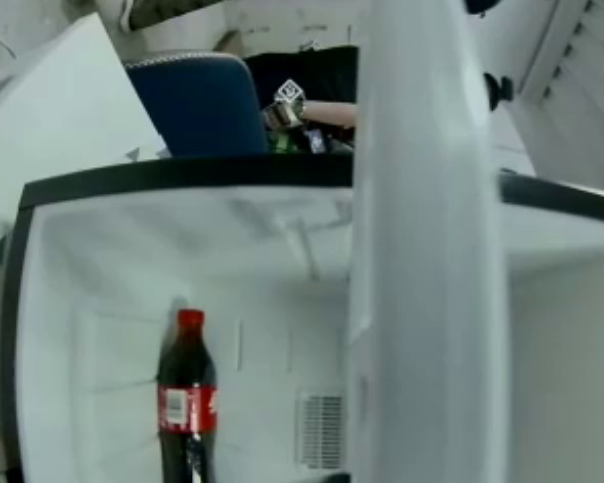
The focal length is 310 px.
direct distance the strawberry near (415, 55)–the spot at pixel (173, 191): strawberry not visible
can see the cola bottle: yes
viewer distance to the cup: not visible
